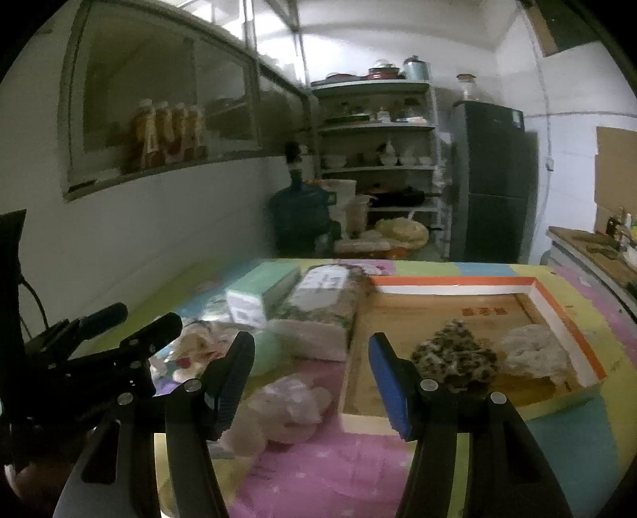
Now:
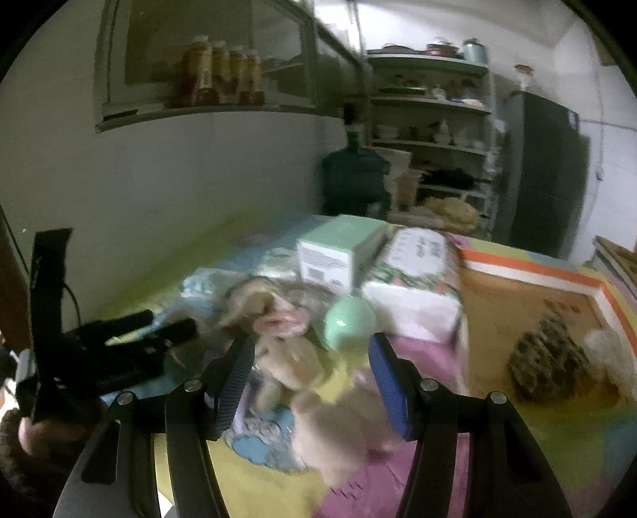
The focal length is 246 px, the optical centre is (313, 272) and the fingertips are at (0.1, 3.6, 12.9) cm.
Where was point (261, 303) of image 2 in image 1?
[196, 342]
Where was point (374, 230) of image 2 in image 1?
[284, 274]
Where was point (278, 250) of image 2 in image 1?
[218, 297]
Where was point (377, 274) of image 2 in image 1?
[279, 312]
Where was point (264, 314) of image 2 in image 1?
[201, 349]
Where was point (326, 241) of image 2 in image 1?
[244, 289]
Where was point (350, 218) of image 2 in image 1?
[270, 265]
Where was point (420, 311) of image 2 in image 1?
[314, 338]
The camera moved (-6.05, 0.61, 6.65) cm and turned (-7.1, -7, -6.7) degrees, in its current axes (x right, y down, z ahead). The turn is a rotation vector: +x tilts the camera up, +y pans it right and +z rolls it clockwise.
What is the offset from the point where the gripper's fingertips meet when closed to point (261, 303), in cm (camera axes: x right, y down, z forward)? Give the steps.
Same point in image 1: (196, 342)
Lens distortion: too large to triangulate
Estimated depth ≈ 17.9 cm
Right of the camera = (x - centre x) · depth / focal length = (261 - 313) · 17.9 / 246 = -3.8 cm
Down from the camera = (y - centre y) · depth / focal length = (303 - 272) · 17.9 / 246 = 2.3 cm
Offset = (right, down, depth) - fingertips = (-3.8, 2.3, 17.9) - (0.1, 3.6, 12.9) = (-3.9, -1.3, 5.0) cm
Would closing now pinch that exact spot? no
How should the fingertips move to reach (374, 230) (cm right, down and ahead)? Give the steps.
Same point in image 1: (284, 274)
Lens distortion: small
Corrected for the turn = (284, 274) rotated by (7.1, 7, 6.7) degrees = (316, 242)
Parallax in x = 316 - 374 = -58 px
Pixels from centre = 316 - 313 = 3 px
Depth = (focal length · move right - pixels from centre · move ahead) / parallax = (246 · (-6.05) - 3 · 6.65) / (-58) = (-1488.3 - 19.95) / (-58) = -1508.25 / (-58) = 26.0 cm
Right of the camera ≈ 6.6 cm
Down from the camera ≈ -4.5 cm
Offset = (right, down, depth) - fingertips = (6.6, -4.5, 26.0) - (0.1, 3.6, 12.9) = (6.5, -8.1, 13.1) cm
Would closing now pinch that exact spot? no
